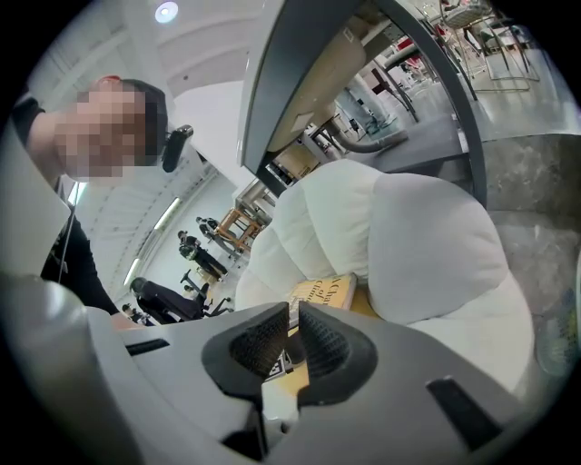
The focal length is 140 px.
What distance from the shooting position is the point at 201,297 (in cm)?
140.6

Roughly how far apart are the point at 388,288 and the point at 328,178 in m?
0.277

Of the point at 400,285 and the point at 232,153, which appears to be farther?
the point at 232,153

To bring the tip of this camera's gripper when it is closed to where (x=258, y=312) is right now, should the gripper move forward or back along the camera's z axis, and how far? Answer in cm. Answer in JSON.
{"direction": "back", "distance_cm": 2.9}

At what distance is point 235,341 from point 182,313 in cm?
175.9

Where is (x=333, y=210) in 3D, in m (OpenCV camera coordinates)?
(0.092, -0.049, 0.316)

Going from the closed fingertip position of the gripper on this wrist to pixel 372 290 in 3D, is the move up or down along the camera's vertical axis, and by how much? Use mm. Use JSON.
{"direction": "down", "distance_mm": 81}

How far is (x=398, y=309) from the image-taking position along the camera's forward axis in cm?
19.9

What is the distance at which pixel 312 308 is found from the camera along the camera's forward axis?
0.291 feet

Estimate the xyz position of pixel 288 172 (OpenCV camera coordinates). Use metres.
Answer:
(-0.103, -0.912, 2.018)

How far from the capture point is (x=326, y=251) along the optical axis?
377 millimetres

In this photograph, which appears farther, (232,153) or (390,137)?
(232,153)

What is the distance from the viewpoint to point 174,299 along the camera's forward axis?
3.602 ft

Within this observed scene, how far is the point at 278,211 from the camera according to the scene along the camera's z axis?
0.506m

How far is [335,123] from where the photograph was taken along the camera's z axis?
0.345m

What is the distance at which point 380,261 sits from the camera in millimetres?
234

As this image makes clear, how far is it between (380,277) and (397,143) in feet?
1.223

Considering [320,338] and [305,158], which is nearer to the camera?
[320,338]

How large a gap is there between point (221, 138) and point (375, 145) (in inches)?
95.21

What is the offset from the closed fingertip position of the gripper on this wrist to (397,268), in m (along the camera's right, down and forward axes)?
(0.180, 0.010, 0.089)

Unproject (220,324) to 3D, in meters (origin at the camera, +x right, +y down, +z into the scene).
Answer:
(-0.041, 0.051, 0.060)

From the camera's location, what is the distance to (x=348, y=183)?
0.912 feet

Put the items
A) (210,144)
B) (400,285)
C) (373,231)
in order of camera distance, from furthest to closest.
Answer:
(210,144) > (373,231) > (400,285)

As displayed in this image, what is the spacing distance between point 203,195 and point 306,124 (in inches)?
185.40

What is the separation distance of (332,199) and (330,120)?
0.848 ft

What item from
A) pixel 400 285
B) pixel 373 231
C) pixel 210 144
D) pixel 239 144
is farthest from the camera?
pixel 210 144

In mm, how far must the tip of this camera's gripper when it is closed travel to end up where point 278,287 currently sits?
462
